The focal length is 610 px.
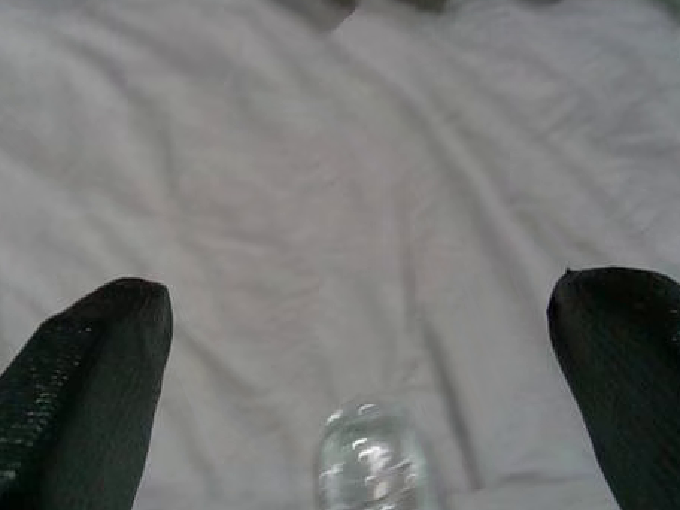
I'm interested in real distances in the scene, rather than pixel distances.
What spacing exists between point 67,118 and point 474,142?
40.1 cm

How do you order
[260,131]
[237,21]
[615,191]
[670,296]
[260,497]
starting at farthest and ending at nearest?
[237,21], [260,131], [615,191], [260,497], [670,296]

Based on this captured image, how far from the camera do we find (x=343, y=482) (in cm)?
33.4

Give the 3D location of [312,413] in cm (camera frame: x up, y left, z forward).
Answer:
(-10.0, 1.8, 38.3)

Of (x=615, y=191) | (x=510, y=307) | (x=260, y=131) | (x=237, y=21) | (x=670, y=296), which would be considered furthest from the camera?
(x=237, y=21)

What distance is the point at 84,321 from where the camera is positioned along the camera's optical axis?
77mm

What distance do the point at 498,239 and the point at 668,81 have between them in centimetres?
32.0

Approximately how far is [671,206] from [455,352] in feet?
0.789

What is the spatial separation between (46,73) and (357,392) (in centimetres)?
51.0

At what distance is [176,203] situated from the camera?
52.2 centimetres

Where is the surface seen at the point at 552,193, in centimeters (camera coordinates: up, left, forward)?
(5.2, -17.8, 51.2)

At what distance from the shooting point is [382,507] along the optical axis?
30.3cm

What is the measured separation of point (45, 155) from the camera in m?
0.560

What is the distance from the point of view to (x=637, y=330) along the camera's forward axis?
0.076m

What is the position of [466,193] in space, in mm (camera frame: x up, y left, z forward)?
(53, -108, 523)

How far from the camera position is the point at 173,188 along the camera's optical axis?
21.03 inches

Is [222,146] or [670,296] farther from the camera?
[222,146]

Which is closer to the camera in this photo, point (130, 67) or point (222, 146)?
point (222, 146)

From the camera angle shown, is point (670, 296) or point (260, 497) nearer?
point (670, 296)

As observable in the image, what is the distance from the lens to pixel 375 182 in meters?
0.540

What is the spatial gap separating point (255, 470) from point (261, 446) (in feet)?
0.053

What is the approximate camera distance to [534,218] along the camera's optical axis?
1.624ft

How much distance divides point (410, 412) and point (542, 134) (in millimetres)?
323
